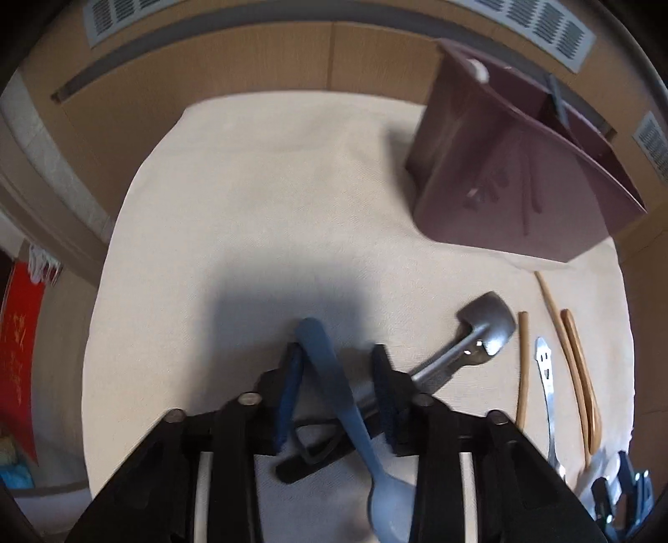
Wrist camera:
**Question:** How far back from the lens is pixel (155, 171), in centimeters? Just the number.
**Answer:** 16.7

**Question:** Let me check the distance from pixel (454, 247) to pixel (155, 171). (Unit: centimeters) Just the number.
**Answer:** 24.6

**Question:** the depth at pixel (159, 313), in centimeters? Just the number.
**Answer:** 12.5

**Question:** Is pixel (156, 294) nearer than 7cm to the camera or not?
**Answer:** no

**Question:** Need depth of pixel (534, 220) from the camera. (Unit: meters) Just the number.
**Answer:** 0.116

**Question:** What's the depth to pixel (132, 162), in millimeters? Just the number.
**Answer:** 287

